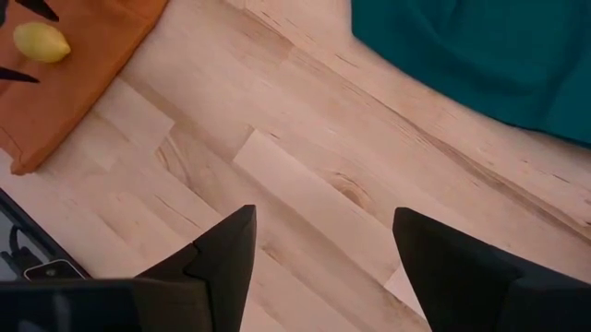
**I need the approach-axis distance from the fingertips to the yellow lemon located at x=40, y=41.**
Approx. 26 cm

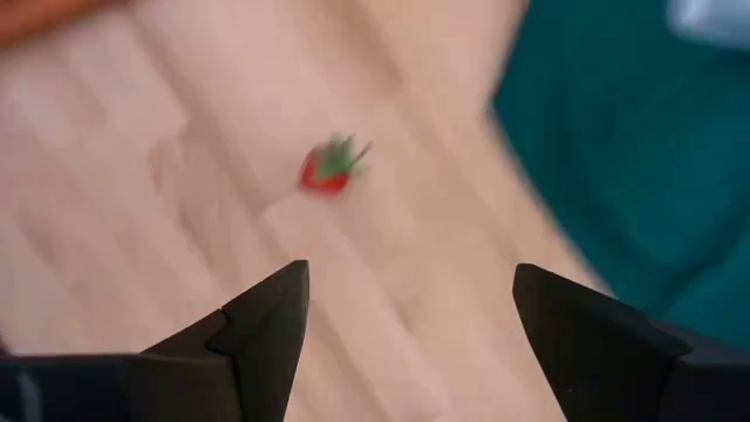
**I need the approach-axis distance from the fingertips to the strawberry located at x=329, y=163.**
Approx. 16 cm

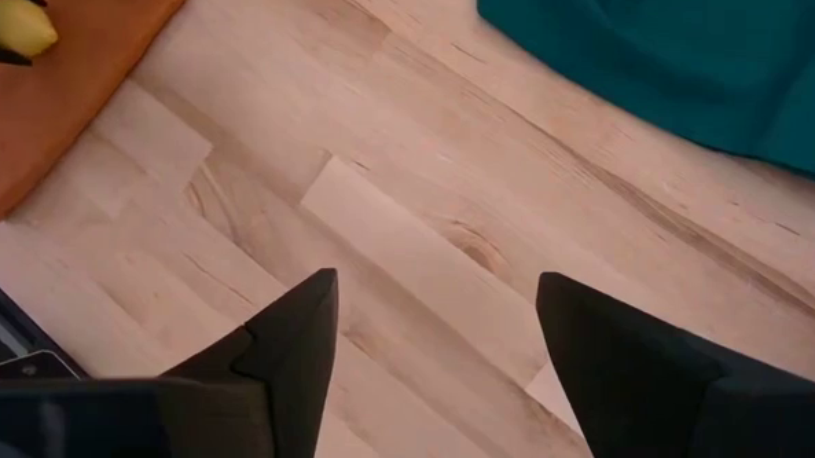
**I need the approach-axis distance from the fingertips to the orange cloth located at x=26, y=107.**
Approx. 26 cm

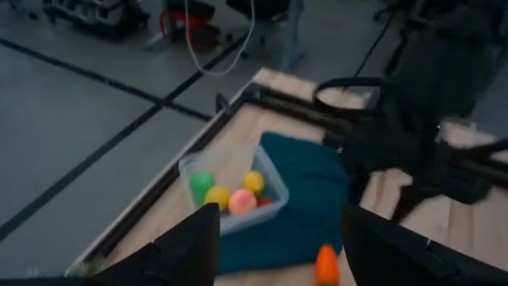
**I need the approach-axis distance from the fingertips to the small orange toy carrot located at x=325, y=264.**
Approx. 31 cm

